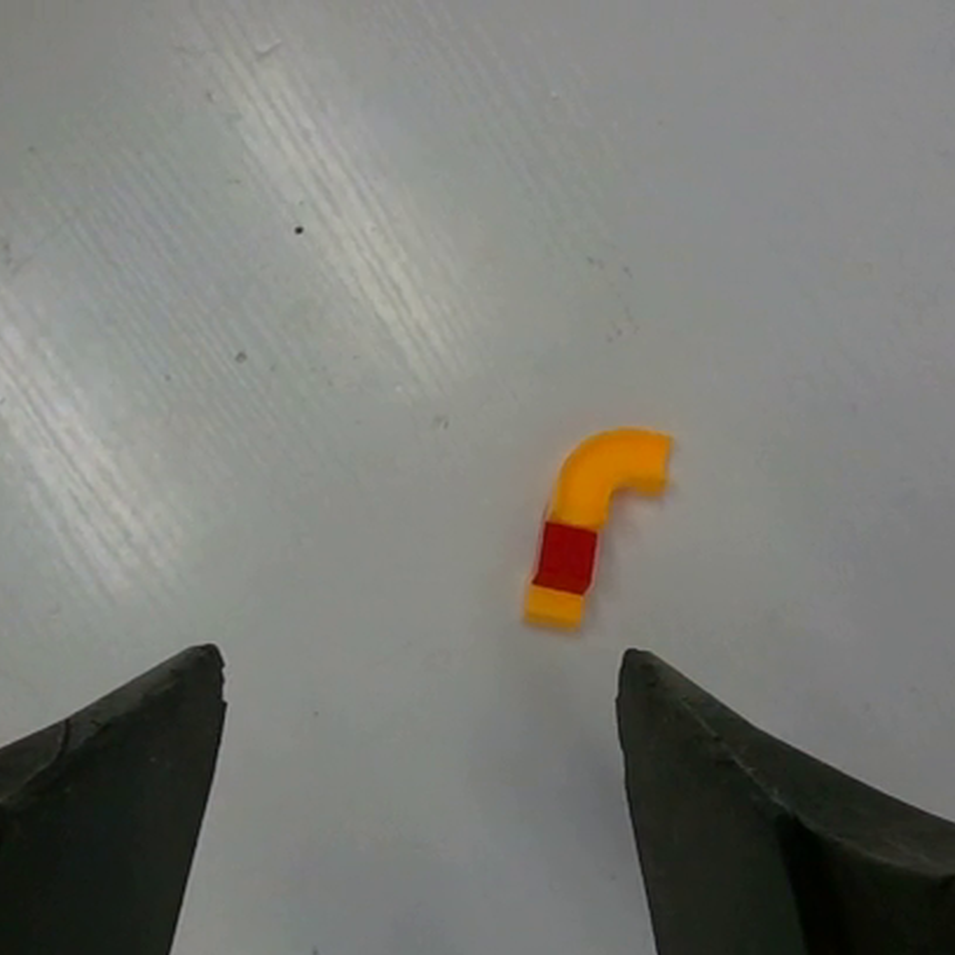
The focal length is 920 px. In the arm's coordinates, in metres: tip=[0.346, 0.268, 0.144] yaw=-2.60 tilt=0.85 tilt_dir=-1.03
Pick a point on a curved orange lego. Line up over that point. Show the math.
Curved orange lego: pixel (621, 457)
Spot straight below the gripper: (435, 607)
Gap right in the image ≈ 0.054 m
Gap up in the image ≈ 0.045 m
Image right, in the arm's axes = (cos(yaw), sin(yaw)) = (cos(-2.60), sin(-2.60)) = (-0.857, -0.516)
Image up, in the arm's axes = (-sin(yaw), cos(yaw)) = (0.516, -0.857)
Move = gap right * image right + gap up * image up = 0.054 * (-0.857, -0.516) + 0.045 * (0.516, -0.857) = (-0.023, -0.066) m
New position = tip + move = (0.346, 0.268) + (-0.023, -0.066) = (0.323, 0.202) m
Length of the move = sqrt((-0.023)^2 + (-0.066)^2) = 0.070 m
Lined up before moving (within 0.02 m)? 0.070 >= 0.02, so no
